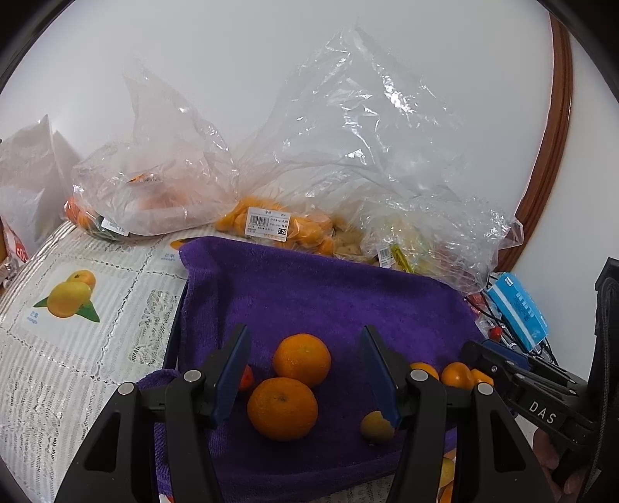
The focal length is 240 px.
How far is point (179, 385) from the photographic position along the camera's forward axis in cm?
6.5

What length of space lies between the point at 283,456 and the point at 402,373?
4.09 inches

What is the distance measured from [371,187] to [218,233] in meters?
0.202

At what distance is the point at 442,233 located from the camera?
0.874ft

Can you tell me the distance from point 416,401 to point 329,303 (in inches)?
7.34

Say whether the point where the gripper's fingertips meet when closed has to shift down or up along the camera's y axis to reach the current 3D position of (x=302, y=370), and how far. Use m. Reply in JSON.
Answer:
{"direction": "down", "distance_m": 0.032}

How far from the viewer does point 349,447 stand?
0.427 feet

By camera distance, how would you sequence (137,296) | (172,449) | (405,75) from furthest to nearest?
(405,75)
(137,296)
(172,449)

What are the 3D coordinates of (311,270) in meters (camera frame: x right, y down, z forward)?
(0.006, 0.002, 0.252)

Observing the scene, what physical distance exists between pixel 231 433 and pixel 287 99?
266mm

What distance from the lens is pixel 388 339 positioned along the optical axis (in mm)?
229

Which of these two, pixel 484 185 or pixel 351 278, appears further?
pixel 484 185

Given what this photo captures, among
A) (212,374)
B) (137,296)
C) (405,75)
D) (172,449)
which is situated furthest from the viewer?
(405,75)

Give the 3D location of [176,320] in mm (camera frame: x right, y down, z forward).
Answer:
(-86, 34, 139)

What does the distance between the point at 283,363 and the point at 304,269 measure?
120mm

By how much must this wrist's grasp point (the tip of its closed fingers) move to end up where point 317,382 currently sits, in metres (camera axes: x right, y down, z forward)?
(0.009, 0.045, 0.023)

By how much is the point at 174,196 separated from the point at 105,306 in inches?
4.72

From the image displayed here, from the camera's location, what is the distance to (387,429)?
12.8cm

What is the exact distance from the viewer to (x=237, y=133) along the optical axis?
32.2 centimetres

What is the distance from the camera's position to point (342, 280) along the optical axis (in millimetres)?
266

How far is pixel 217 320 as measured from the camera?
6.87 inches

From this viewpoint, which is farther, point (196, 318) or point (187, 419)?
point (196, 318)

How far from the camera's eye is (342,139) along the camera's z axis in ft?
0.452

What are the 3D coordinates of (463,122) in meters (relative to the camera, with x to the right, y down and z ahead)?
(0.310, -0.287, 0.324)

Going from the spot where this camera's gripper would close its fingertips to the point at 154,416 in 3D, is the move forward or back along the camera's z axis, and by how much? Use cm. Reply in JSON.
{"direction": "back", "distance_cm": 7.3}

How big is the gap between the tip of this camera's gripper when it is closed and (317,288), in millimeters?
126
